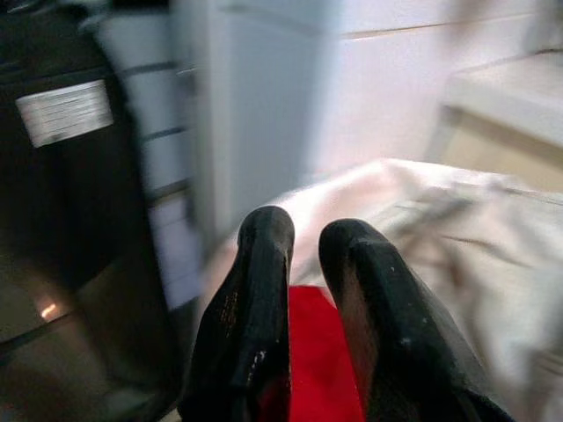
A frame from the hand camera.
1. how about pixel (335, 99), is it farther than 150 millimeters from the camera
Yes.
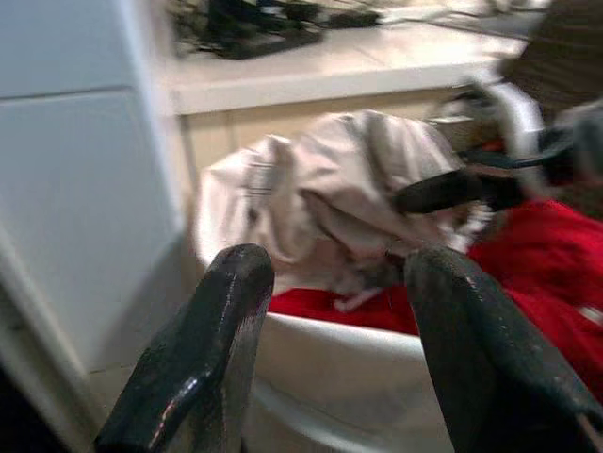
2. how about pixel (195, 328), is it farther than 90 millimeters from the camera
No.
